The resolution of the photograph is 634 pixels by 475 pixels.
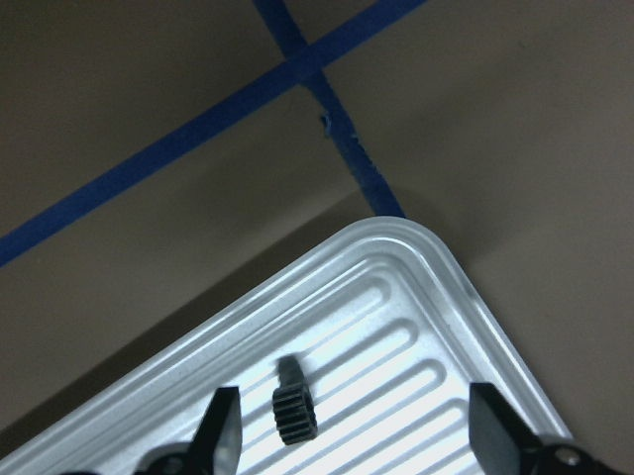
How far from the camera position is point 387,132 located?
0.576 feet

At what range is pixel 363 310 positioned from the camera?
18.1cm

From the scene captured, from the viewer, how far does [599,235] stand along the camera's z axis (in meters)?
0.178

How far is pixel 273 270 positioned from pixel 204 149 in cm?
5.4

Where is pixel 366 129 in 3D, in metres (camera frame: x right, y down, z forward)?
(0.017, -0.040, 0.176)

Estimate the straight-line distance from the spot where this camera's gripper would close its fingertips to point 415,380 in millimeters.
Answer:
36

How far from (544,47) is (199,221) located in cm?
14.7

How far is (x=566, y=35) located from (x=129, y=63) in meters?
0.165

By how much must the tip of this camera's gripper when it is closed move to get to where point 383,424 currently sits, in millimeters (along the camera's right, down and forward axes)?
(14, 17, 26)

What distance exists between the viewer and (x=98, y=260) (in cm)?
18.3

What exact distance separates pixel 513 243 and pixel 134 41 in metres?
0.166

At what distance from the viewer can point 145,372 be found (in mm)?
183

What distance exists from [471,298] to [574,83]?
0.295ft

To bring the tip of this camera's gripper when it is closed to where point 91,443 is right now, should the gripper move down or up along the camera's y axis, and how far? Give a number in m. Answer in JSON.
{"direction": "down", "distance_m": 0.027}

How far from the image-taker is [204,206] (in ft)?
0.591

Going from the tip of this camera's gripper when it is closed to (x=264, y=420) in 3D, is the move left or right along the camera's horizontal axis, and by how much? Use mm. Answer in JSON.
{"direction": "left", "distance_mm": 34}

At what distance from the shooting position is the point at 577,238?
17.8 centimetres

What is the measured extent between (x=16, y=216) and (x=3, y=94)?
0.156 feet

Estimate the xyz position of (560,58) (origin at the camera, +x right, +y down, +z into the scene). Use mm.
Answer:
(89, -66, 171)

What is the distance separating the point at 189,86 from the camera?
175 millimetres

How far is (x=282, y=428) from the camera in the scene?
6.68 inches

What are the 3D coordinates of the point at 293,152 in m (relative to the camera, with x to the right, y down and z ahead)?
(-0.011, -0.032, 0.177)
